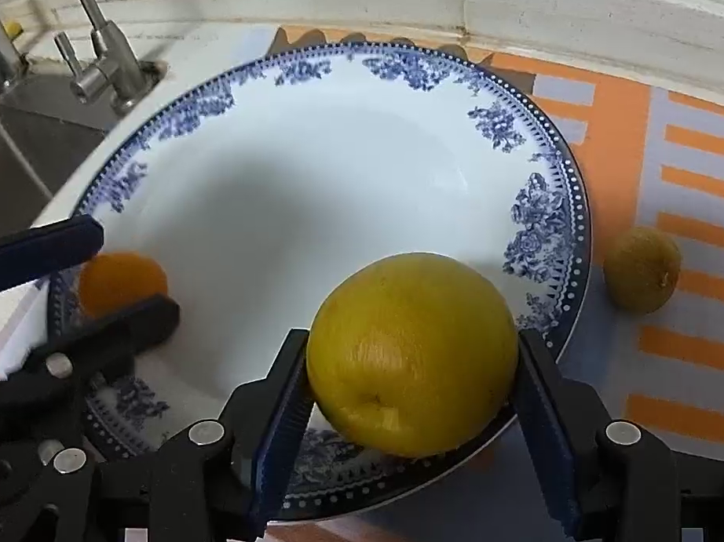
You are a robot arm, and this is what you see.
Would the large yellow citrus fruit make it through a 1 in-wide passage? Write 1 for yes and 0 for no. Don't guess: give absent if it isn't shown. 0
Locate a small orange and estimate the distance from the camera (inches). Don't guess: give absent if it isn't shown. <122, 281>, 5.7 in
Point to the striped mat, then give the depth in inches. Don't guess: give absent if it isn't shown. <721, 220>, 6.4 in
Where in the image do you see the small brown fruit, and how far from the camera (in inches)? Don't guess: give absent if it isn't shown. <642, 271>, 5.3 in
